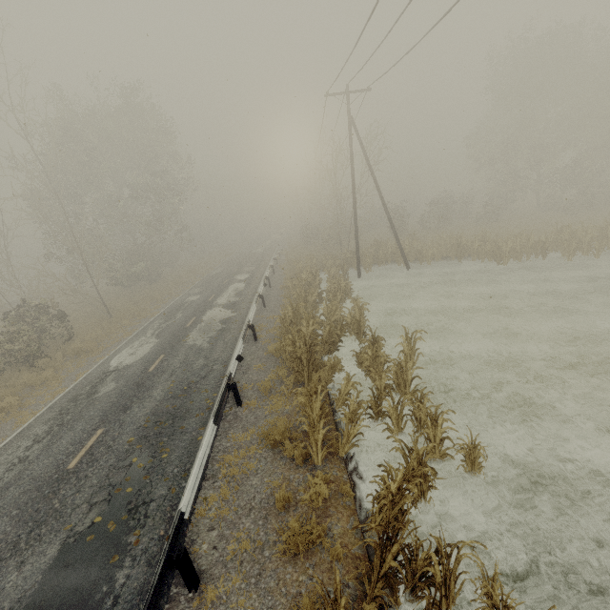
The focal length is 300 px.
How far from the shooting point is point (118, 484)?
24.5ft

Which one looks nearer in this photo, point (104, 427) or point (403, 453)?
point (403, 453)

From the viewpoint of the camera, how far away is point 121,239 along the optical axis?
3419 cm

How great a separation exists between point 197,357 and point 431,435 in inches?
399

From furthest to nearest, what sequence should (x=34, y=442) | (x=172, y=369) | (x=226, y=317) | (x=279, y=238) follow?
(x=279, y=238) → (x=226, y=317) → (x=172, y=369) → (x=34, y=442)

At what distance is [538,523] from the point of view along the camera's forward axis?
581 centimetres

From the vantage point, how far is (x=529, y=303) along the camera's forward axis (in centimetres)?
1454

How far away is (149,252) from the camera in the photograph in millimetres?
34406

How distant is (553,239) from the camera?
2017cm

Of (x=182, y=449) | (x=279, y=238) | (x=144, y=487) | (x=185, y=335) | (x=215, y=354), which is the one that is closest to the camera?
(x=144, y=487)

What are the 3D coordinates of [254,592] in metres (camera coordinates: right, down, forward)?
(-0.85, 4.78, 5.08)

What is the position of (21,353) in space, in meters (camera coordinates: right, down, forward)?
(-14.48, 2.46, 15.57)

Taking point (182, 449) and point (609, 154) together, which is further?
point (609, 154)

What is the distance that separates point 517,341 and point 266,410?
32.4 feet

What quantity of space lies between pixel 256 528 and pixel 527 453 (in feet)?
21.1

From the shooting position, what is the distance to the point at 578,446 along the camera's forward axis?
23.6ft

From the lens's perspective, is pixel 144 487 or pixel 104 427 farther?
pixel 104 427

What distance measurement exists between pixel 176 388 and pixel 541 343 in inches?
541

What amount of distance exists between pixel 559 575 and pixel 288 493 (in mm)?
4762

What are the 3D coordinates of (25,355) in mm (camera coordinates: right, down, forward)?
(-14396, 2575, 15695)
